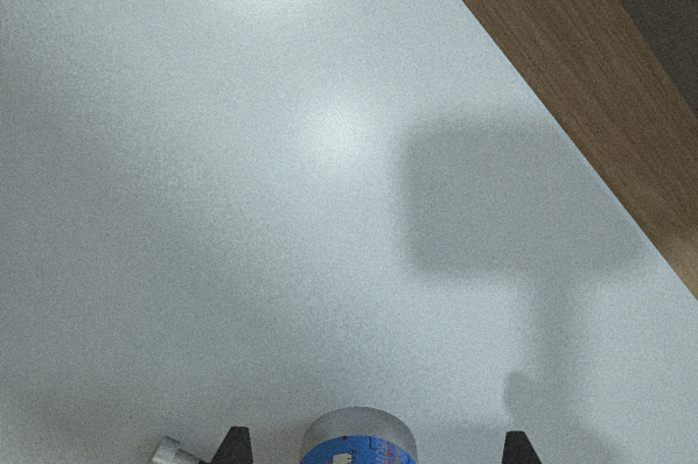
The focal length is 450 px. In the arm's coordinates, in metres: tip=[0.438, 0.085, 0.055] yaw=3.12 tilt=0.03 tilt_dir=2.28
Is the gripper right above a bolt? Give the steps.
Bolt: pixel (175, 459)
Going straight down, the gripper lands at: (375, 341)
Offset right in the image ~ -0.078 m
Offset up in the image ~ -0.050 m
Image right, in the arm's axes = (cos(yaw), sin(yaw)) = (cos(3.12), sin(3.12)) = (-1.000, 0.022)
Image up, in the arm's axes = (-sin(yaw), cos(yaw)) = (-0.022, -1.000)
Move = offset right * image right + offset up * image up = -0.078 * (-1.000, 0.022) + (-0.050) * (-0.022, -1.000) = (0.079, 0.048) m
Goal = tip + move = (0.438, 0.085) + (0.079, 0.048) = (0.517, 0.133) m
Distance to move = sqrt(0.079**2 + 0.048**2) = 0.092 m
Lined up (within 0.02 m)? 0.092 >= 0.02, so no
